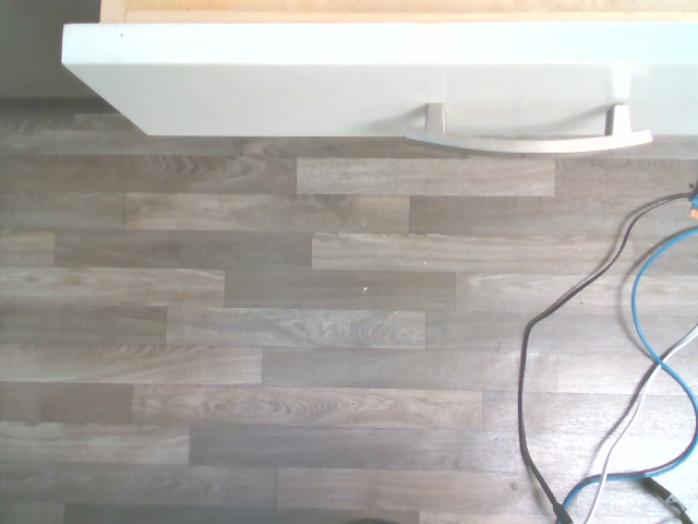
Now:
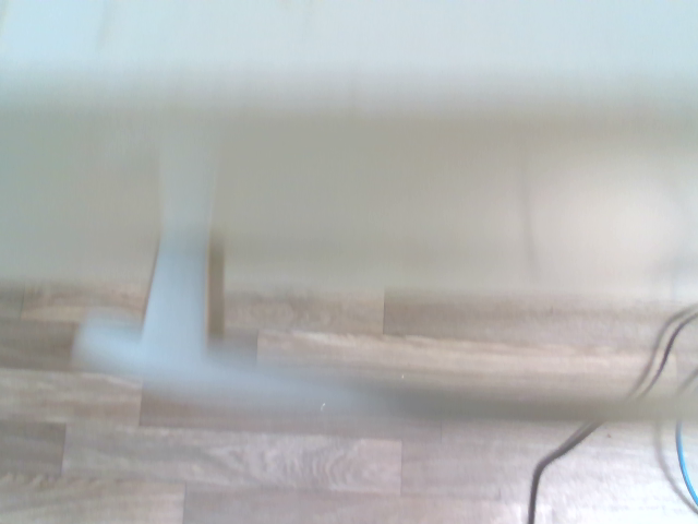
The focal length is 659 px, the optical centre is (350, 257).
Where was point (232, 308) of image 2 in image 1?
[291, 215]
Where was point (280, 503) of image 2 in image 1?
[335, 360]
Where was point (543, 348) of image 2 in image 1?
[532, 239]
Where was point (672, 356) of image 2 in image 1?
[629, 241]
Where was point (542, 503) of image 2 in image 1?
[531, 352]
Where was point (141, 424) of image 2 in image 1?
[225, 305]
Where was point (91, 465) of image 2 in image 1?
[188, 337]
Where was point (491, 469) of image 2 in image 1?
[493, 330]
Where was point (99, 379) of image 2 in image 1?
[191, 272]
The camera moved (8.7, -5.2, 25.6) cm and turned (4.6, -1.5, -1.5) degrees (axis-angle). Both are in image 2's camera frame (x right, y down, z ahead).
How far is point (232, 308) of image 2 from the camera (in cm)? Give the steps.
In image 1: (291, 215)
Lens distortion: small
Corrected for the turn = (291, 215) rotated by (-4.6, 1.5, 1.5) degrees = (309, 267)
Parallax in x = 309 − 232 = 77 px
Pixels from centre = 309 − 350 = -41 px
Depth = (focal length × move right − pixels from centre × move ahead) / parallax = (659 × 8.7 − (-41) × 25.6) / 77 = (5733.3 − (-1049.6)) / 77 = 6782.9 / 77 = 88.1 cm
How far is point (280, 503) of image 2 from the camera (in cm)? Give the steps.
In image 1: (335, 360)
Lens distortion: small
Corrected for the turn = (335, 360) rotated by (-4.6, 1.5, 1.5) degrees = (349, 415)
Parallax in y = 415 − 503 = -88 px
Pixels from centre = 415 − 257 = 158 px
Depth = (focal length × move down − pixels from centre × move ahead) / parallax = (659 × (-5.2) − 158 × 25.6) / (-88) = (-3426.8 − 4044.8) / (-88) = -7471.6 / (-88) = 84.9 cm
